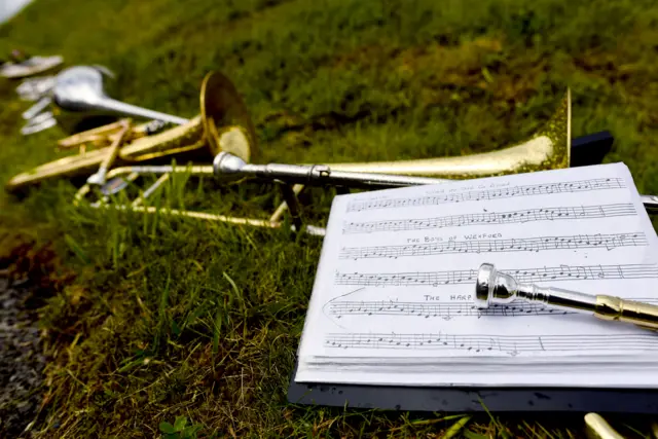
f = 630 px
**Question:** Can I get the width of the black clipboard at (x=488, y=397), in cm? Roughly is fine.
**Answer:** 26 centimetres

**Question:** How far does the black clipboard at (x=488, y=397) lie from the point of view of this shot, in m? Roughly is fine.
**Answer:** 0.58 metres

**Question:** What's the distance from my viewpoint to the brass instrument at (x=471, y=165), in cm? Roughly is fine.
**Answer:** 83 centimetres

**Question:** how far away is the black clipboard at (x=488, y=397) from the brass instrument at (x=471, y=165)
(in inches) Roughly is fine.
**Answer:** 14 inches

